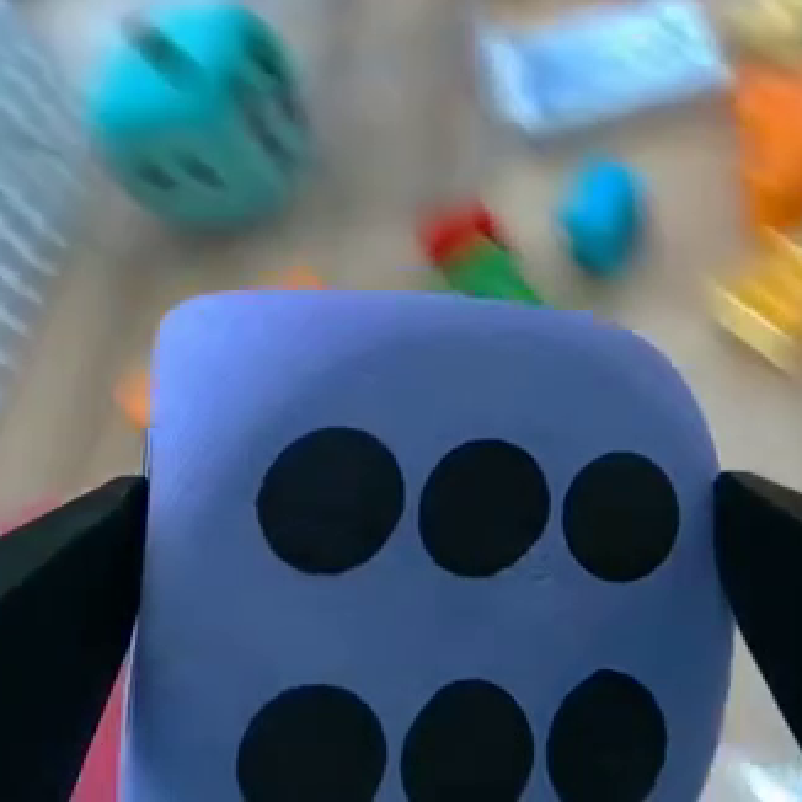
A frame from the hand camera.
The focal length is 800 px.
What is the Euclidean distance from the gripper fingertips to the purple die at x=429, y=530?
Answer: Distance is 0.3 inches.
